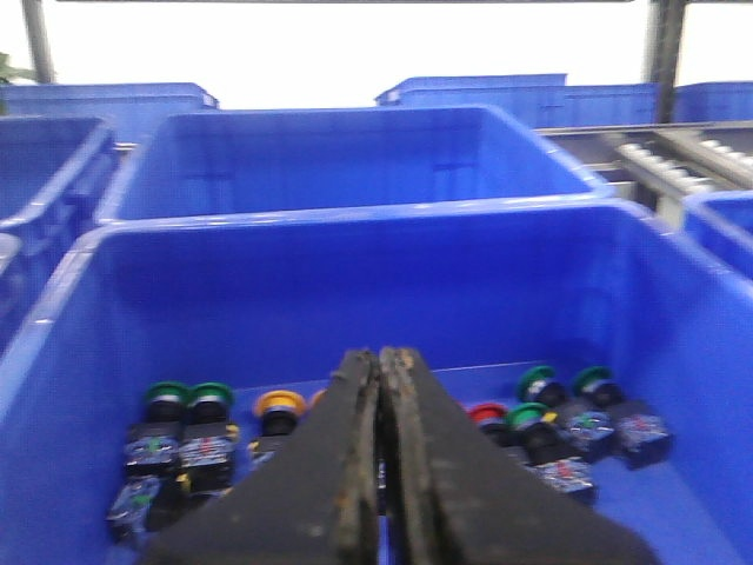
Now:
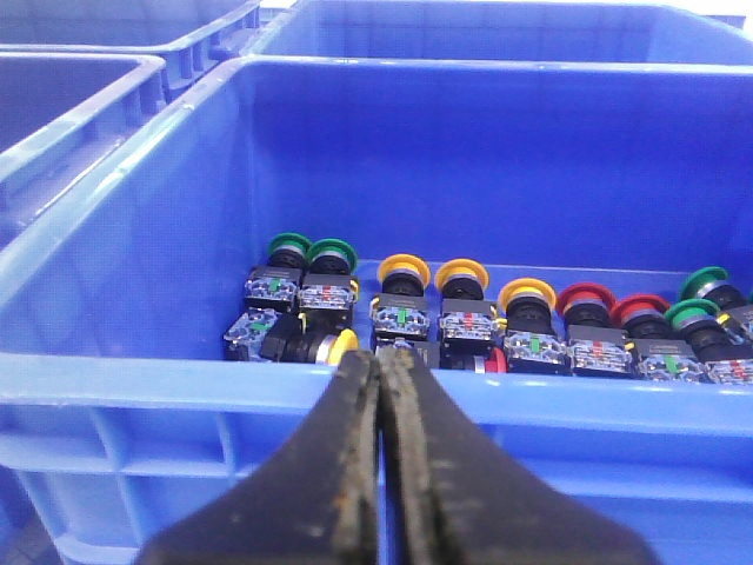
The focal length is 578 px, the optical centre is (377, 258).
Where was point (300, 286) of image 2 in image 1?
[180, 442]
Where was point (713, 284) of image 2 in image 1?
[544, 382]
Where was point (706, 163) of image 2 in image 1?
[525, 275]
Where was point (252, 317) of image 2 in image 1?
[134, 487]
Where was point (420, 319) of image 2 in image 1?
hidden
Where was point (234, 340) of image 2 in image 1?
[118, 518]
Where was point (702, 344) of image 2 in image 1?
[536, 446]
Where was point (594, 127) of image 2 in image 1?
[431, 257]
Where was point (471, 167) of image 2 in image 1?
[331, 299]
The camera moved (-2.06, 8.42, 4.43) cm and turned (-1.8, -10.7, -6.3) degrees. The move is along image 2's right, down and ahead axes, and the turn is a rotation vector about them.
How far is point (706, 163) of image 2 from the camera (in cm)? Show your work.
In image 1: (525, 275)
Lens distortion: small
Corrected for the turn = (525, 275) rotated by (1.8, 10.7, 6.3) degrees = (645, 281)
Parallax in y = 281 − 163 = 118 px
Pixels from centre = 281 − 258 = 23 px
Depth = (focal length × move down − pixels from centre × move ahead) ÷ parallax = (578 × 8.42 − 23 × 4.43) ÷ 118 = (4866.76 − 101.89) ÷ 118 = 4764.87 ÷ 118 = 40.4 cm
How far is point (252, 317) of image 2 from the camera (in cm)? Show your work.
In image 1: (134, 487)
Lens distortion: small
Corrected for the turn = (134, 487) rotated by (1.8, 10.7, 6.3) degrees = (234, 433)
Parallax in y = 433 − 317 = 116 px
Pixels from centre = 433 − 258 = 175 px
Depth = (focal length × move down − pixels from centre × move ahead) ÷ parallax = (578 × 8.42 − 175 × 4.43) ÷ 116 = (4866.76 − 775.25) ÷ 116 = 4091.51 ÷ 116 = 35.3 cm
